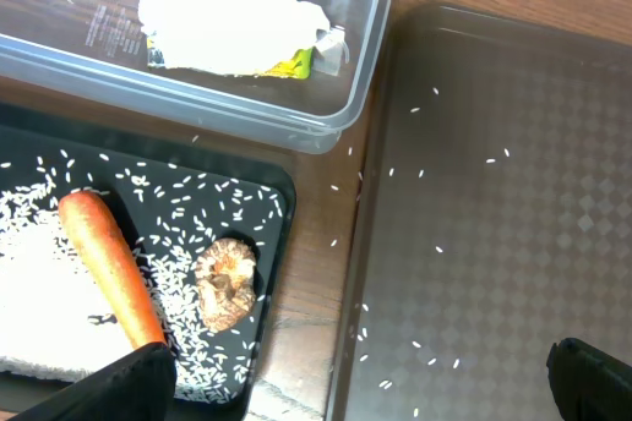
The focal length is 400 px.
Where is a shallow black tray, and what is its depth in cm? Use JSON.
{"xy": [535, 246], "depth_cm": 32.8}
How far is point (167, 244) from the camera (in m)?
0.29
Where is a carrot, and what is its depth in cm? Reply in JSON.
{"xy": [88, 224], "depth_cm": 26.5}
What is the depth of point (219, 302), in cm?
27.4
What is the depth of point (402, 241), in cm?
31.5
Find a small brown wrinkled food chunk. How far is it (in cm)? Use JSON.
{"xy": [225, 262], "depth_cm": 28.2}
